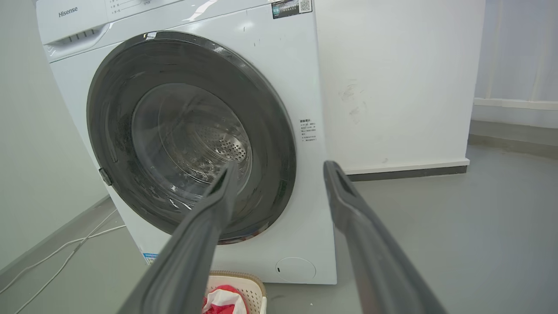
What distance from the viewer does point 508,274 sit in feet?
1.839

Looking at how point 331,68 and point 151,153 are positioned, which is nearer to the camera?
point 151,153

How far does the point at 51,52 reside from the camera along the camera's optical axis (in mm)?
444

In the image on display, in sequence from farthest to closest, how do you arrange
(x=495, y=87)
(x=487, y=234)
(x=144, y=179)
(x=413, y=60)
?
1. (x=495, y=87)
2. (x=413, y=60)
3. (x=487, y=234)
4. (x=144, y=179)

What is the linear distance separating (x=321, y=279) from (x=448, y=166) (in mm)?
884

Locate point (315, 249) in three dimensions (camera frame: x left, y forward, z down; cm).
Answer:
(-10.1, 56.3, 24.9)

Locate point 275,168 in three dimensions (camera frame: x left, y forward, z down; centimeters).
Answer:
(0.4, 43.4, 2.8)

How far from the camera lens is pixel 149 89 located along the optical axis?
454mm

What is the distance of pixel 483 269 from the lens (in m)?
0.590

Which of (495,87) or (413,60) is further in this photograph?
(495,87)

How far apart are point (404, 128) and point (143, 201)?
1060mm

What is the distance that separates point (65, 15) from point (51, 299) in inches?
38.40

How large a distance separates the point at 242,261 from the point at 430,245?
0.626 m

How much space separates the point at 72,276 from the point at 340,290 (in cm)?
104.6

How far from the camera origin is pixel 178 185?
588mm

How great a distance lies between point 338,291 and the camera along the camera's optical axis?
0.616m

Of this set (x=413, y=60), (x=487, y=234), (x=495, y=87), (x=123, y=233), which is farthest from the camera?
(x=495, y=87)

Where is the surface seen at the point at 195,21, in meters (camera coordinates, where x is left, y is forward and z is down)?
(0.149, 0.388, -0.244)

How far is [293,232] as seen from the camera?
548mm

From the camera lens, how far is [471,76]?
34.56 inches

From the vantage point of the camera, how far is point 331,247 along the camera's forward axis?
54.9 cm

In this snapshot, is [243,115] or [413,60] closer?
[243,115]

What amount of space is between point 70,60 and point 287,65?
0.471 meters
